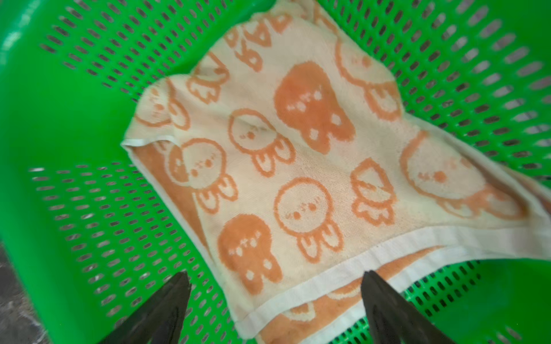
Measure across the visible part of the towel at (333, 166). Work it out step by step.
Actual span ≈ 22.0 cm
Edge pixels: (245, 22), (407, 285)
Apparent span = √((407 − 245)² + (285 − 22)²) = 309 px
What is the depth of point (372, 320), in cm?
8.3
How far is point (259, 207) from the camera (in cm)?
16.1
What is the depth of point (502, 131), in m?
0.108
